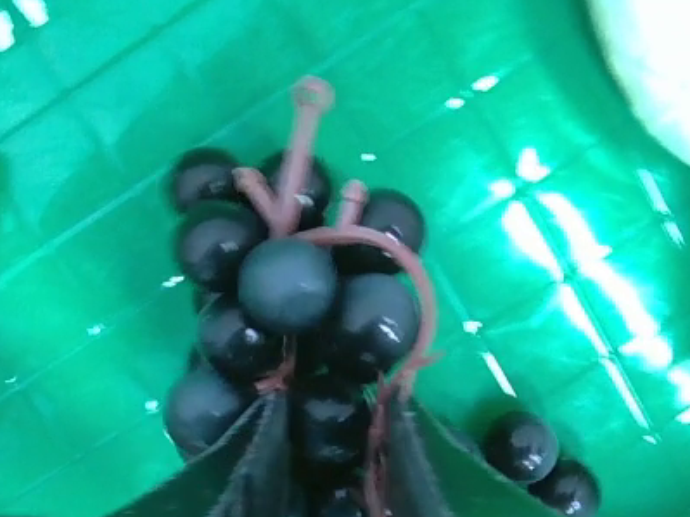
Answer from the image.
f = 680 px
the spot at pixel 16,398 camera range: 6.9 inches.
depth at the spot at pixel 424,71: 6.6 inches.
the spot at pixel 184,319 depth from viewpoint: 6.8 inches.
line length the spot at pixel 134,70 to the spot at pixel 184,90: 0.5 inches.
distance from camera to the spot at pixel 184,90: 6.6 inches.
